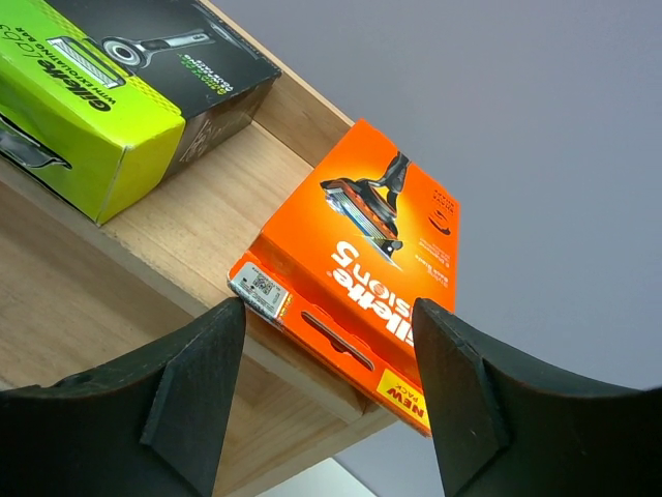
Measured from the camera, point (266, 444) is 325 mm away.
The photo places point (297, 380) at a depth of 226 mm.
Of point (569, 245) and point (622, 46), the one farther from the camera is point (569, 245).
